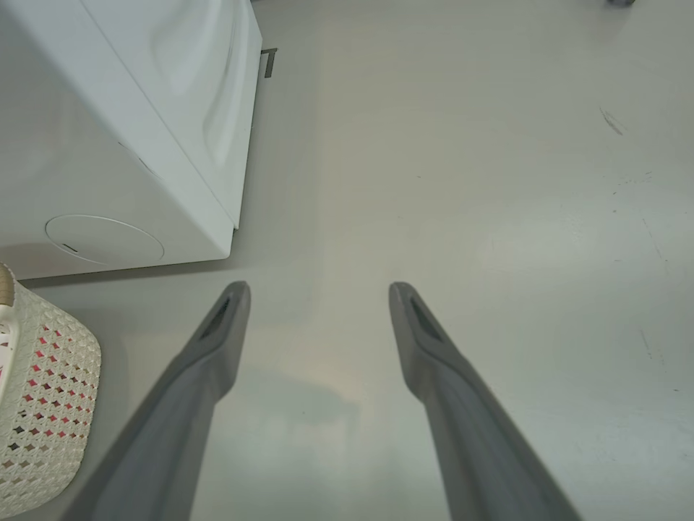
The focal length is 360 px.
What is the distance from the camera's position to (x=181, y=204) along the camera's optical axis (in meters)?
0.316

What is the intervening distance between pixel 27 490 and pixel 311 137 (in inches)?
21.30

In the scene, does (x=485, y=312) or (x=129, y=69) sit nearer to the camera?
(x=129, y=69)

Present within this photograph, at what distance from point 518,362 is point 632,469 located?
0.364 feet

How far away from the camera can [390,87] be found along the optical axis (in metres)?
0.588

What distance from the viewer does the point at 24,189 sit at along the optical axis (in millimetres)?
270

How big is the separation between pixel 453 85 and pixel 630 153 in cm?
24.9

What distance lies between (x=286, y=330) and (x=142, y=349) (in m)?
0.180

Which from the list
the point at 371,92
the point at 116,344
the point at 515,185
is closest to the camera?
the point at 116,344

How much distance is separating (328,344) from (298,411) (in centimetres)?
7.3

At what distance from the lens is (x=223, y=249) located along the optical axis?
0.396m

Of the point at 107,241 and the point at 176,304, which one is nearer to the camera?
the point at 107,241

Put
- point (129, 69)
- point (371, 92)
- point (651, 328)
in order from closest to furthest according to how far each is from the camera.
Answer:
point (129, 69)
point (651, 328)
point (371, 92)

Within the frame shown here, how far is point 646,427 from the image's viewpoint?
295mm

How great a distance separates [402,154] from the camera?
0.502 m

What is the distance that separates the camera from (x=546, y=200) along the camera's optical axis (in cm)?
43.1

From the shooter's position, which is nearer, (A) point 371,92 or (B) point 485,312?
(B) point 485,312

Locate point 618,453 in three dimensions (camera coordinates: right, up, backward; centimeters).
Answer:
(21.5, -15.3, -28.7)

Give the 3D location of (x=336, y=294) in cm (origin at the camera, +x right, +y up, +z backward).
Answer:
(-1.5, -3.9, -39.6)

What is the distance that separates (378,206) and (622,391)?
0.992 ft

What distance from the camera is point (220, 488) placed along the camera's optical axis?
0.299 meters

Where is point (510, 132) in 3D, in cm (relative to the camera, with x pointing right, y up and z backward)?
(20.7, 16.6, -49.9)

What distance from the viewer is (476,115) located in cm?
52.6
